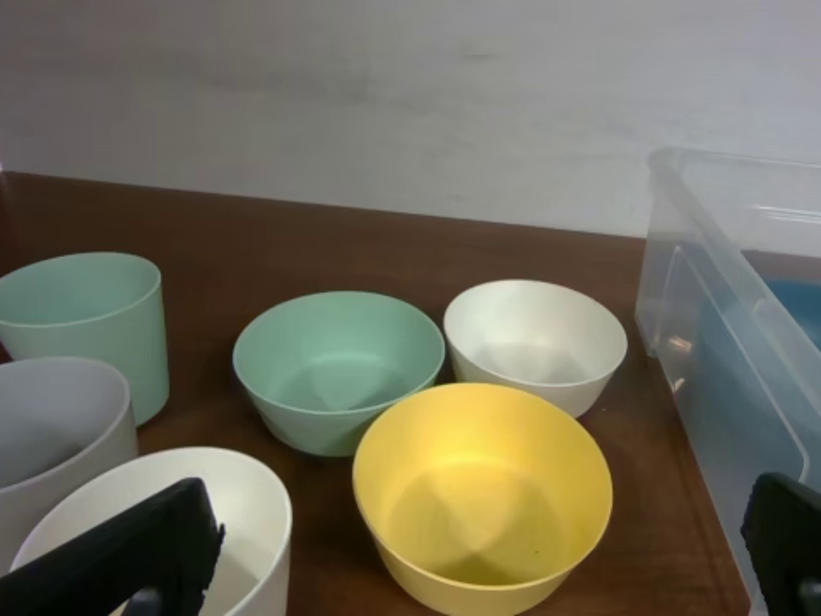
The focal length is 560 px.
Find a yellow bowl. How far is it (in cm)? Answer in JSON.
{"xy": [479, 467], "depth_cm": 30.7}
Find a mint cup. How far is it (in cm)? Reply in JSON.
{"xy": [72, 307], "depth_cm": 31.2}
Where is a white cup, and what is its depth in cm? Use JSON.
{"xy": [35, 416], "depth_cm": 23.9}
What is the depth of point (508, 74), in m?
0.543
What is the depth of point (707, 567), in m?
0.276
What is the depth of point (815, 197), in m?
0.433
